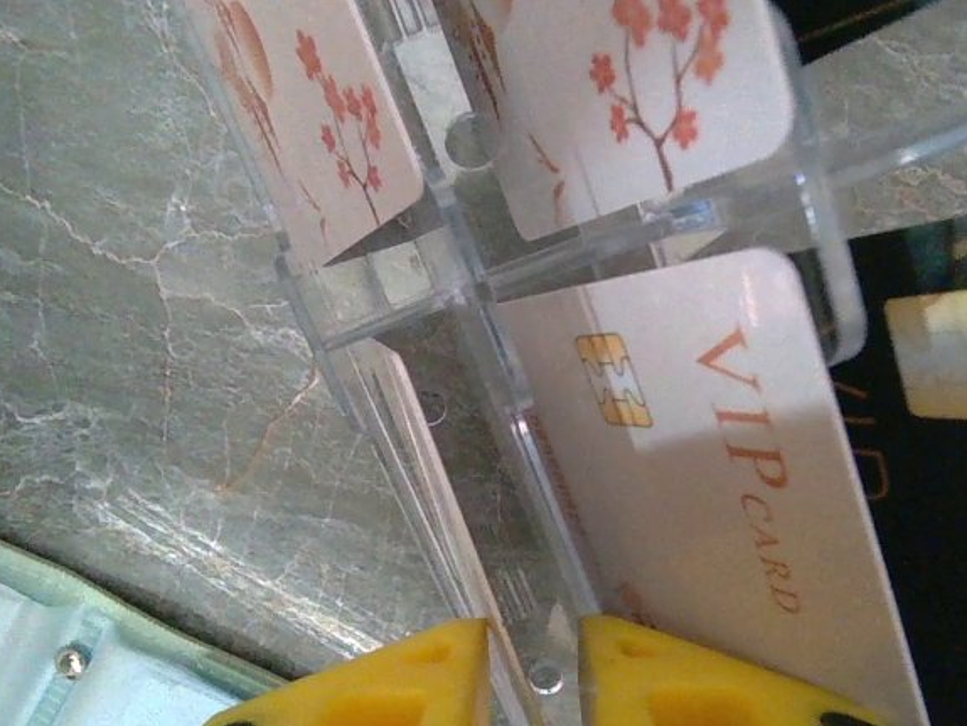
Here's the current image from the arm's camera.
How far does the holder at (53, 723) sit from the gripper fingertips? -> 4.3 in
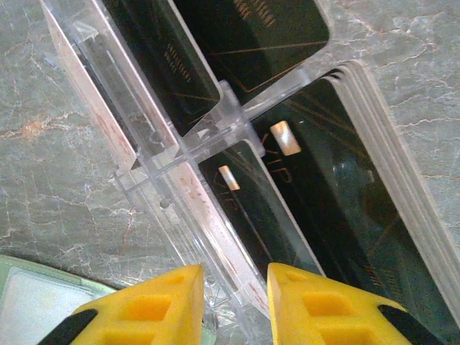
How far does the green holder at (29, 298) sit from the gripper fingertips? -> 6.9 in
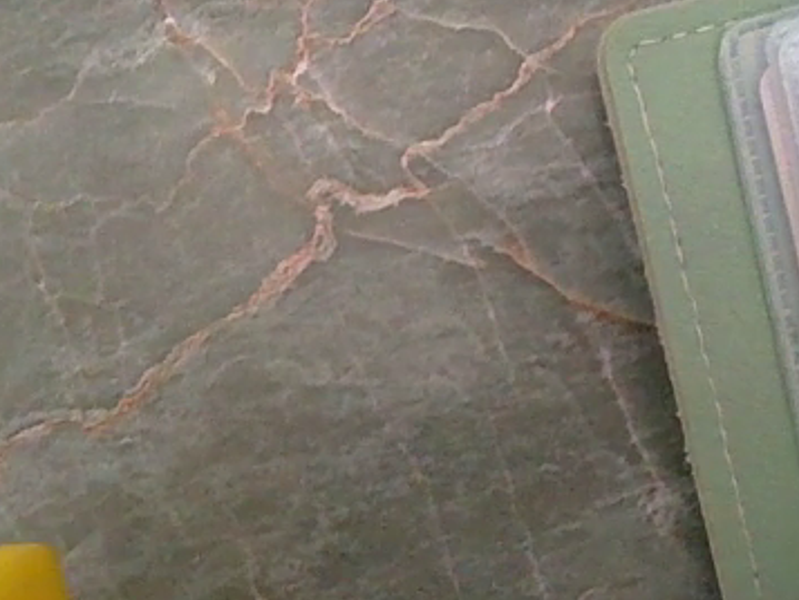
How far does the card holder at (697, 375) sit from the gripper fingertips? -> 1.2 in
